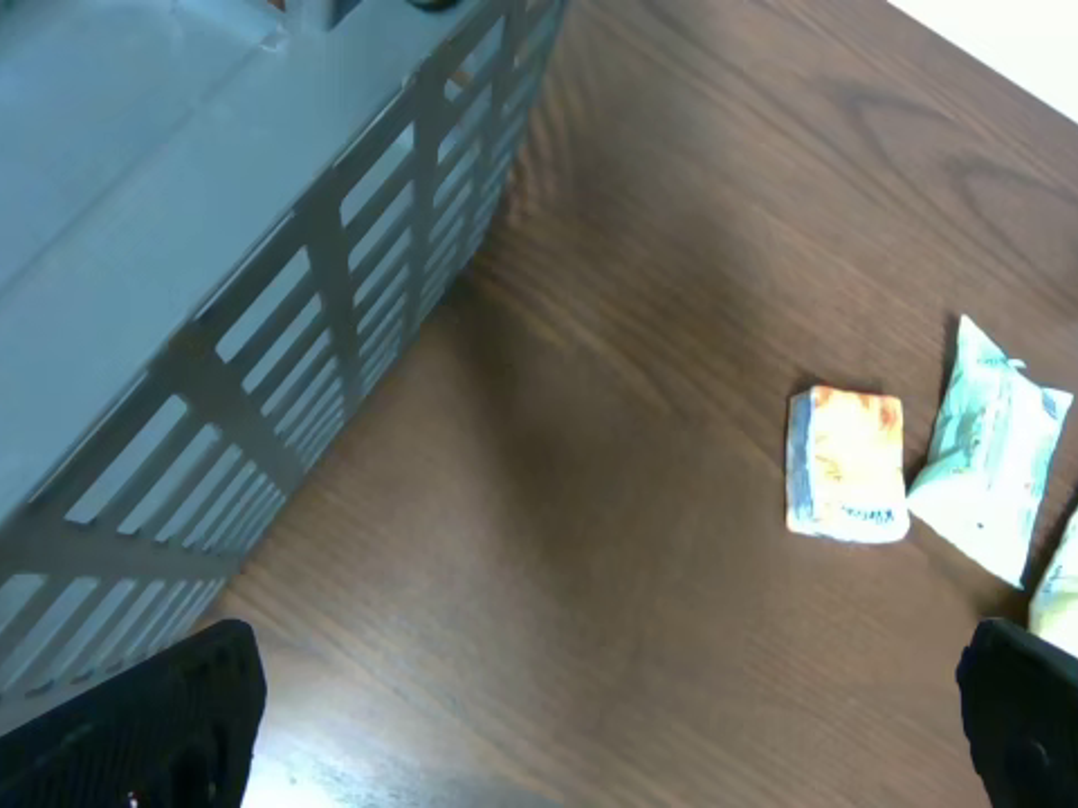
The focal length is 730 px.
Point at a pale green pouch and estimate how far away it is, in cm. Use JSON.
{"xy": [975, 492], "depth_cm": 36.3}
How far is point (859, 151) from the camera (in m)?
0.456
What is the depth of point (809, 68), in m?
0.467
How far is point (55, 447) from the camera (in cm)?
7.6
